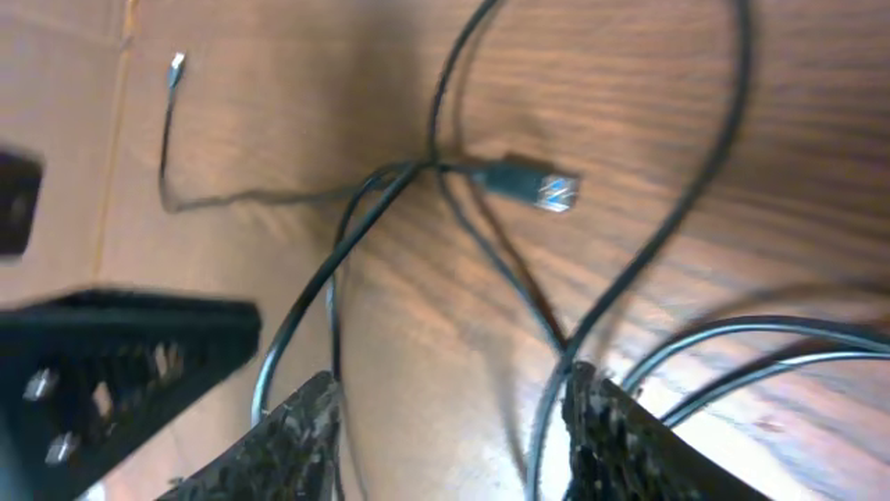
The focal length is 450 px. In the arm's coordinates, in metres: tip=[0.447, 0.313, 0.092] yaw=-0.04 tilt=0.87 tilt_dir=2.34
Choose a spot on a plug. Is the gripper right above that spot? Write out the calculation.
Plug: at (536, 184)
Spot straight below the gripper: (611, 369)
Error right in the image ≈ -0.027 m
Error up in the image ≈ 0.074 m
Image right, in the arm's axes = (cos(yaw), sin(yaw)) = (cos(-0.04), sin(-0.04)) = (0.999, -0.040)
Image up, in the arm's axes = (-sin(yaw), cos(yaw)) = (0.040, 0.999)
Move = error right * image right + error up * image up = -0.027 * (0.999, -0.040) + 0.074 * (0.040, 0.999) = (-0.024, 0.075) m
New position = tip + move = (0.447, 0.313) + (-0.024, 0.075) = (0.423, 0.388) m
Distance to move = sqrt((-0.024)^2 + 0.075^2) = 0.079 m
Lined up (within 0.02 m)? 0.079 >= 0.02, so no
